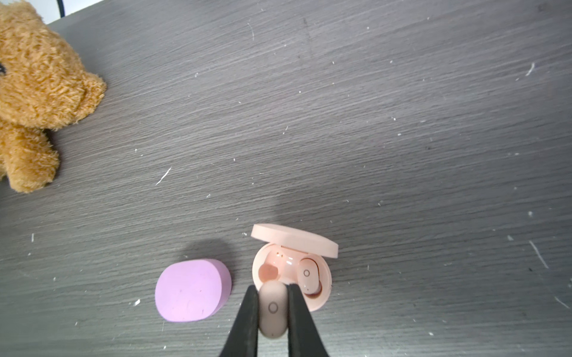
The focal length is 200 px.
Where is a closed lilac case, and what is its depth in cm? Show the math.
Position in the image: (193, 290)
Opposite edges: (155, 295), (231, 285)
Apparent span = sqrt((231 - 155)^2 + (295 - 285)^2) = 77 px
Physical span ≈ 6.1 cm
Distance from the camera = focal length * physical span / apparent span = 200 * 6.1 / 77 = 15.8 cm
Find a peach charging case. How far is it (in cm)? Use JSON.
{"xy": [323, 297], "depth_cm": 13.8}
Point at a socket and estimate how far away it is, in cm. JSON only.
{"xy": [268, 271], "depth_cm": 15.1}
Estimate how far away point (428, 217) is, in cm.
15.2
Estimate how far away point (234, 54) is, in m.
0.245
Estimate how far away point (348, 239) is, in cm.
16.1
